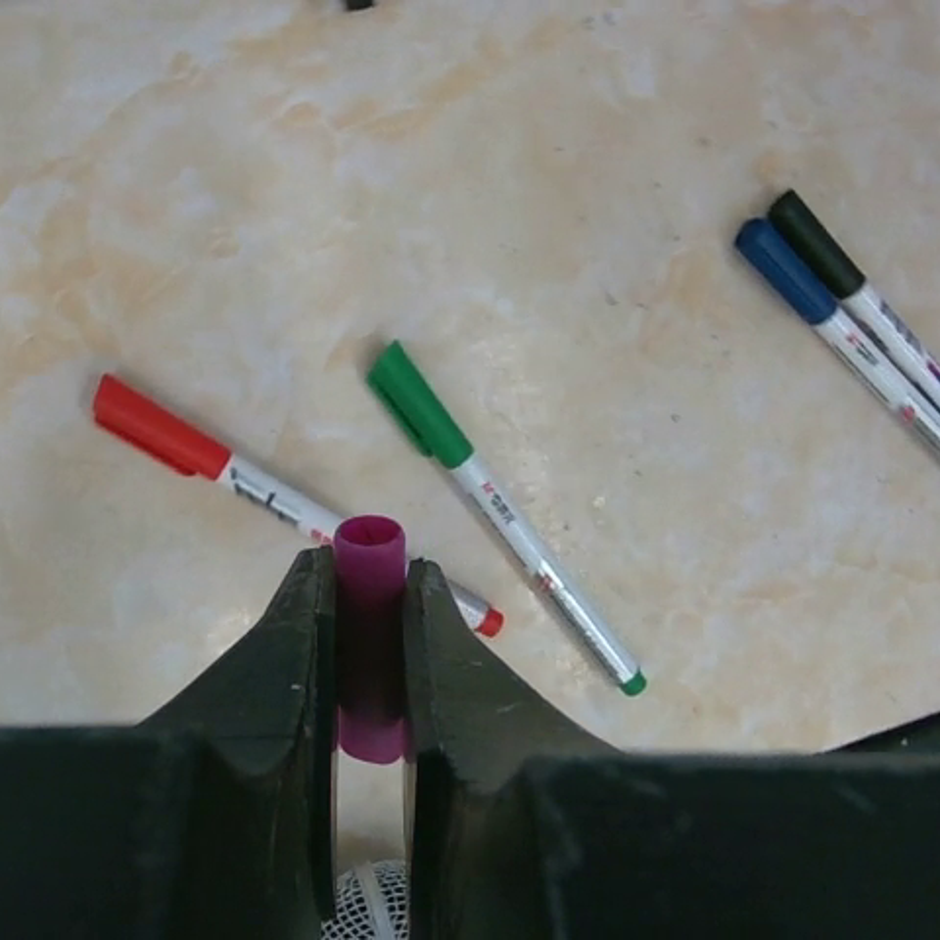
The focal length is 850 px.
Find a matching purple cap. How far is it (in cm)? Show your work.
Pixel: (369, 625)
Edges: (368, 515), (375, 762)
Span in the image = √((375 - 368)² + (762 - 515)²) = 247 px
Physical span ≈ 3.9 cm
Depth = focal length · physical span / span in the image = 850 · 3.9 / 247 = 13.4 cm
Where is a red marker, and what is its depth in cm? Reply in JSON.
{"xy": [173, 441], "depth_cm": 23.9}
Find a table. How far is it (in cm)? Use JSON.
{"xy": [623, 177], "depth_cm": 27.2}
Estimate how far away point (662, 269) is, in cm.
27.8
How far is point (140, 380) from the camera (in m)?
0.245
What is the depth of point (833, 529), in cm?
30.0
